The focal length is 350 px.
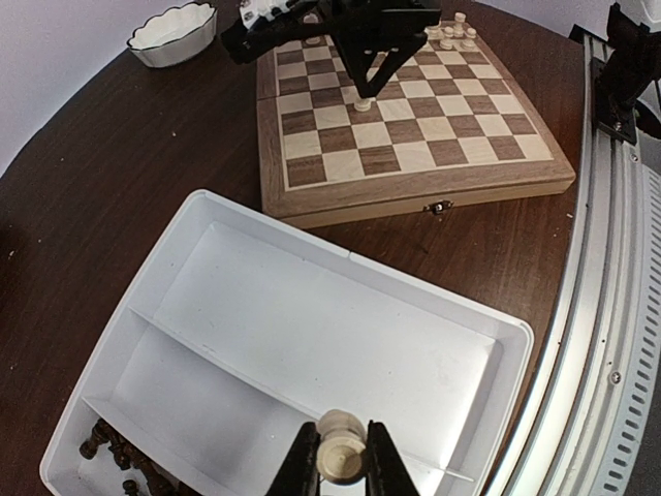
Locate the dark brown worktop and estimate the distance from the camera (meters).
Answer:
[103,186], 0.315 meters

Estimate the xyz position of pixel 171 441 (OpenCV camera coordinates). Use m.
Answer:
(-0.122, 0.133, 0.209)

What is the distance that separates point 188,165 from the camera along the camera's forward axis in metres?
0.318

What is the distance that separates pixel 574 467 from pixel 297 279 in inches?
10.30

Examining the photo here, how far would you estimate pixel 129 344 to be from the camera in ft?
0.753

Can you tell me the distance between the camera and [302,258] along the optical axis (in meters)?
0.265

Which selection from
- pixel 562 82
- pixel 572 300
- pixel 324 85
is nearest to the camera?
pixel 572 300

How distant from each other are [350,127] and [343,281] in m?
0.140

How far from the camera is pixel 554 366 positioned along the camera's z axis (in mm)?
227

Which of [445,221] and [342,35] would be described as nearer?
[342,35]

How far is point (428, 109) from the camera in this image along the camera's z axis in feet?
1.000

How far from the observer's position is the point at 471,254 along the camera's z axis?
0.877 ft

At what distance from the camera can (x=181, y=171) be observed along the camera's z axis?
31.6 cm

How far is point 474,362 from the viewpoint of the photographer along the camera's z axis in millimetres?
228

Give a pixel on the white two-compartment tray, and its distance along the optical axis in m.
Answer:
(341, 253), 0.227 m

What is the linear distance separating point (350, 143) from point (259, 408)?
0.732 feet

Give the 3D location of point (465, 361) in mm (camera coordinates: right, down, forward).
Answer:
(89, 73, 229)

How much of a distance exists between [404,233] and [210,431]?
21.2 cm

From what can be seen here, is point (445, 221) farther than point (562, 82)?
No
